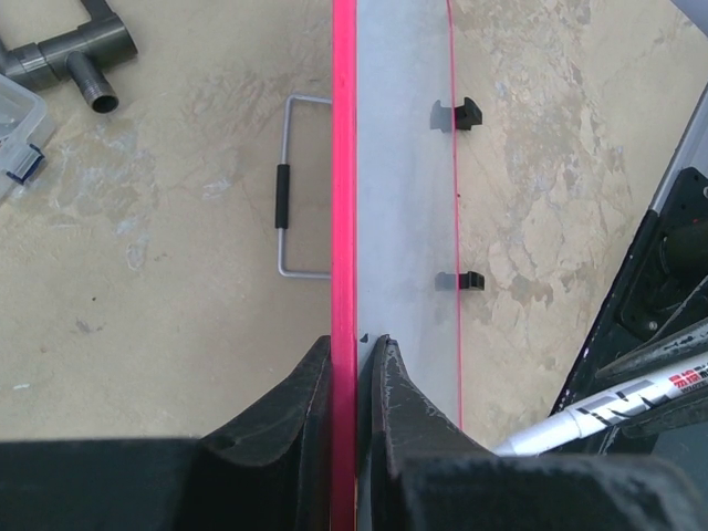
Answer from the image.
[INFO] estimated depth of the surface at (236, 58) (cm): 39.7
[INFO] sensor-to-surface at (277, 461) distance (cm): 6.1
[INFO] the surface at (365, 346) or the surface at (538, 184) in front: surface at (365, 346)
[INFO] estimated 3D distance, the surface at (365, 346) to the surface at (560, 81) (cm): 46.0
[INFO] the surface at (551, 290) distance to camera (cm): 44.5
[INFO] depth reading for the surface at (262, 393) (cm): 37.0
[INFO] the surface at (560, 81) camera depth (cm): 47.6
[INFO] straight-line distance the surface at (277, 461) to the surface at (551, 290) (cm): 43.3
